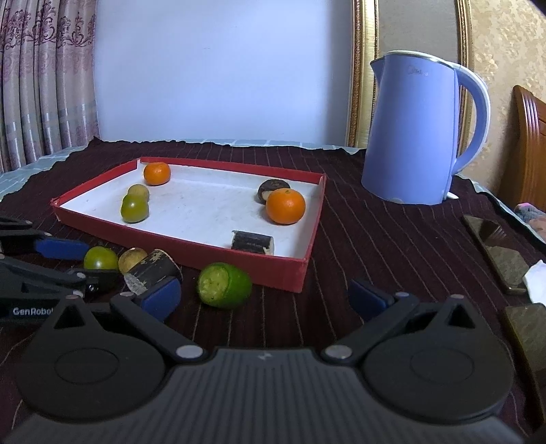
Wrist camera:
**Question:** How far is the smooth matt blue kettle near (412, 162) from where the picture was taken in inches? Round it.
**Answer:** 12 inches.

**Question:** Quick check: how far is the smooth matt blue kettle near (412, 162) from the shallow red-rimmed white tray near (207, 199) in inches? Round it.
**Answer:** The distance is about 11 inches.

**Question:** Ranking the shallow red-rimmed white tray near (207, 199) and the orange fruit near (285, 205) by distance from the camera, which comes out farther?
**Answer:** It would be the shallow red-rimmed white tray.

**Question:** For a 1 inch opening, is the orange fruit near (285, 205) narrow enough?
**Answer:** No

